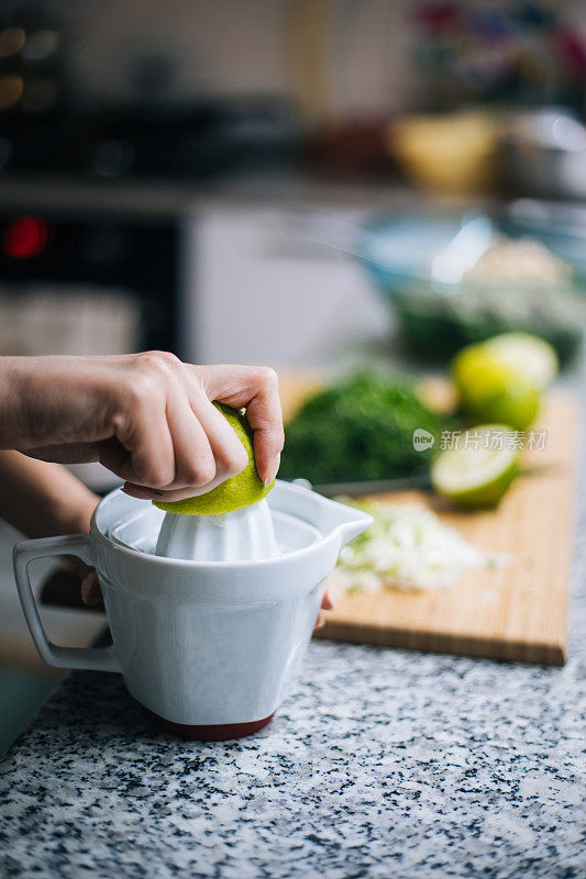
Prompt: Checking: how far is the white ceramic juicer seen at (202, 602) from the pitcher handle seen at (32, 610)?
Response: About 102 mm.

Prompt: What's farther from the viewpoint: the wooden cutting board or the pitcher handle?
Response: That would be the wooden cutting board.

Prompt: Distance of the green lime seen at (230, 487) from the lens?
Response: Maybe 680 mm.

